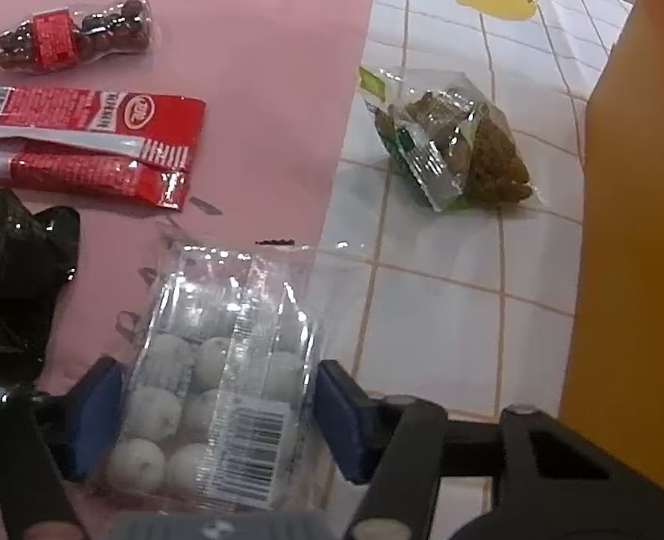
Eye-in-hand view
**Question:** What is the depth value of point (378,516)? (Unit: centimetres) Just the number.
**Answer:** 6.4

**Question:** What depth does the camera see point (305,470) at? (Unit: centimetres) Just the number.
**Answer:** 13.1

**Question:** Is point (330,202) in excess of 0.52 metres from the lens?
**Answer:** No.

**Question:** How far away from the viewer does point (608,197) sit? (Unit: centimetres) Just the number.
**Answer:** 21.2

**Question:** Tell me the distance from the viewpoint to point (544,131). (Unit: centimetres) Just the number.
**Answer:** 26.7

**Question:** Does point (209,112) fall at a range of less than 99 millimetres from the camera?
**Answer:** No.

